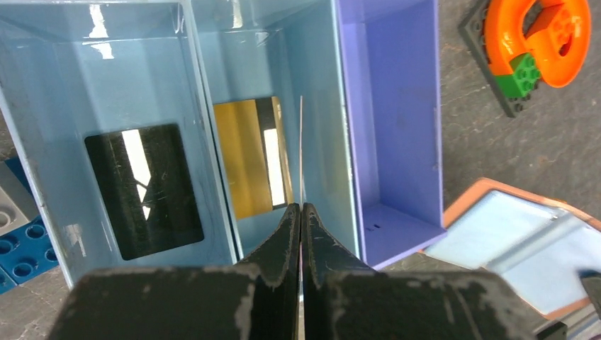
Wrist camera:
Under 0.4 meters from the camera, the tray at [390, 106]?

Yes

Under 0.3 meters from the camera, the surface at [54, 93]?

Yes

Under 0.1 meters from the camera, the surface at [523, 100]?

No

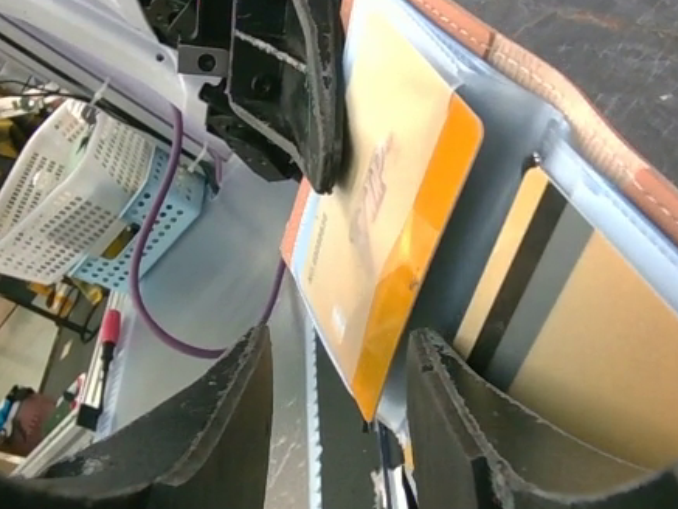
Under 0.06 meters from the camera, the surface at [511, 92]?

No

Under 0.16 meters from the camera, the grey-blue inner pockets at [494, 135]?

Yes

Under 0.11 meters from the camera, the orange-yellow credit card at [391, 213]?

No

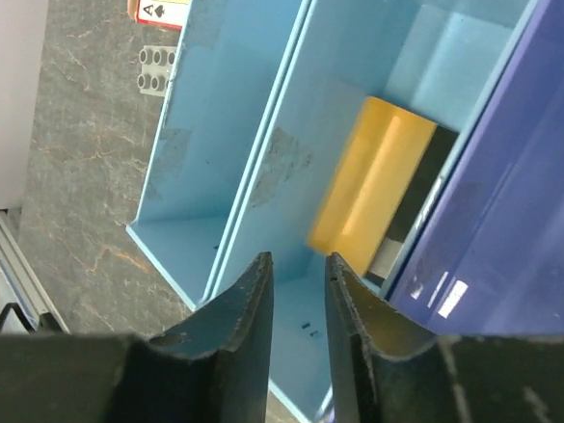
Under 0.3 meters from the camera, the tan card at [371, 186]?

Yes

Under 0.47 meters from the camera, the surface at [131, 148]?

Yes

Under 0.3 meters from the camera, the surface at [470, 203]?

Yes

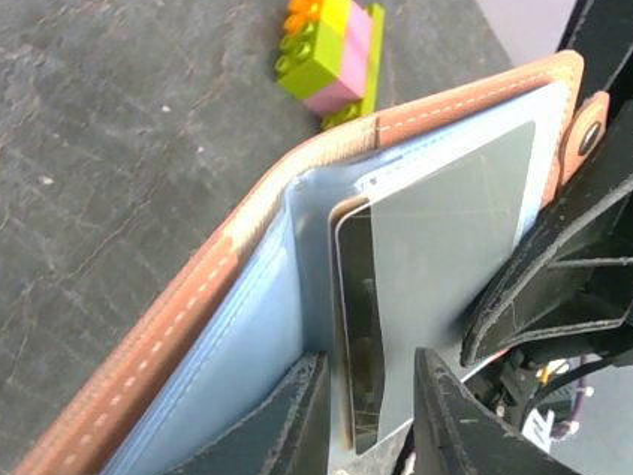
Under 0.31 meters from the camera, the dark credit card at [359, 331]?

Yes

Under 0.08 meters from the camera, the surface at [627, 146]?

No

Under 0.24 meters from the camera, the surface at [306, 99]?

No

